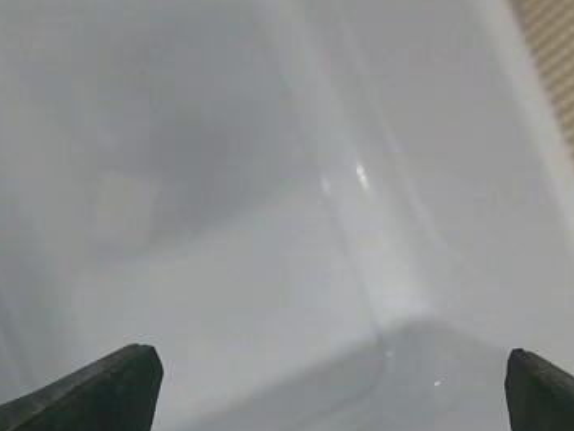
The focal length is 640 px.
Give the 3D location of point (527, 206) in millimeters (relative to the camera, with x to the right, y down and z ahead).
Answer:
(117, -5, 300)

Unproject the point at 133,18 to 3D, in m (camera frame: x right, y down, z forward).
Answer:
(-0.089, -0.115, 0.398)

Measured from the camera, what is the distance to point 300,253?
0.390 m

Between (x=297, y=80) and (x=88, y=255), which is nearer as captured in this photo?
(x=88, y=255)

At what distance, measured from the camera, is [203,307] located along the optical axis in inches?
14.42

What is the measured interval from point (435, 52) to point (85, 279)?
22.0cm

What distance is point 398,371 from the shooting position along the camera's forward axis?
0.390 m

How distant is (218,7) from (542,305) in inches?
10.42

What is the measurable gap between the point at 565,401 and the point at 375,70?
29.8cm

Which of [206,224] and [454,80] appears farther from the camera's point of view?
[206,224]

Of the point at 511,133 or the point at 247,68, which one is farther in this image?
the point at 247,68

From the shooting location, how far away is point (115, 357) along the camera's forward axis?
13.2 cm

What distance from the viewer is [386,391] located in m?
0.385

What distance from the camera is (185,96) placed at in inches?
15.53

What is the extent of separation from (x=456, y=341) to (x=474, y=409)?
0.174 feet

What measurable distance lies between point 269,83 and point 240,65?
0.81 inches

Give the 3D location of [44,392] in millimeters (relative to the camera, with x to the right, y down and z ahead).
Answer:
(-40, 30, 108)

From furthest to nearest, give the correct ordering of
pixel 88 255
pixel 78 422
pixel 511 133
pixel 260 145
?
pixel 260 145 > pixel 88 255 > pixel 511 133 > pixel 78 422

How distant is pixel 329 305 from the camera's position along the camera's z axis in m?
0.387

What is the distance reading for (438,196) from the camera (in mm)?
362

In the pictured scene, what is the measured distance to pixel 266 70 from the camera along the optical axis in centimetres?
41.3

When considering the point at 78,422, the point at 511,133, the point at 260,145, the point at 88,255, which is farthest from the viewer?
the point at 260,145

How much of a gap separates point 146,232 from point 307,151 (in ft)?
0.365
